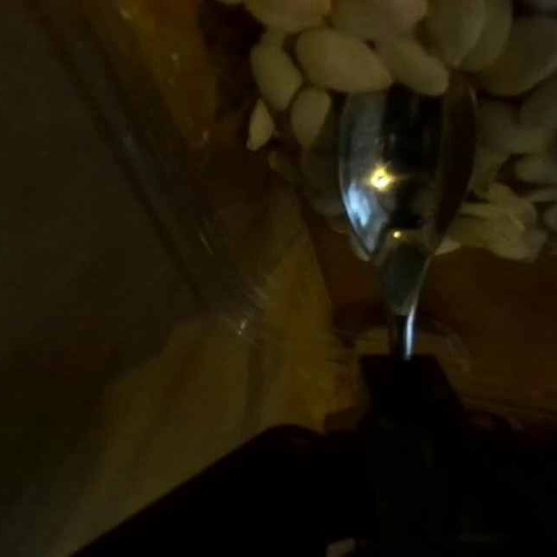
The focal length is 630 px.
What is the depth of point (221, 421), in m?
0.22
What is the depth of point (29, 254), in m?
0.13
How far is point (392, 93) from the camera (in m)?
0.14
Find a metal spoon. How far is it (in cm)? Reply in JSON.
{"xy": [400, 198], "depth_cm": 15.2}
